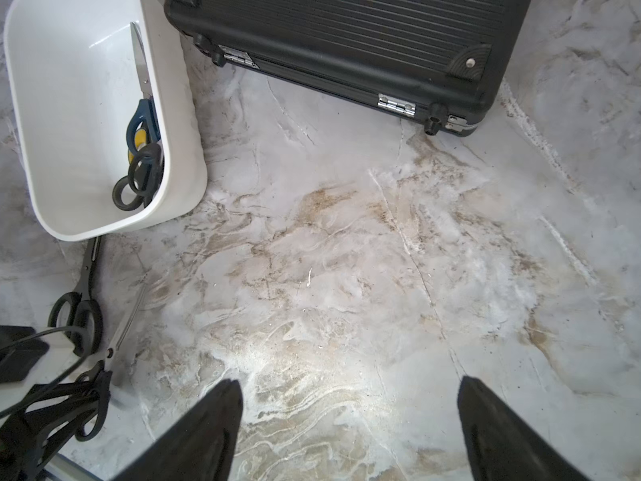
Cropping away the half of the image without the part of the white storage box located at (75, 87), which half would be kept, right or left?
left
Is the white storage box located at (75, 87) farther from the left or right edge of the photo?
right
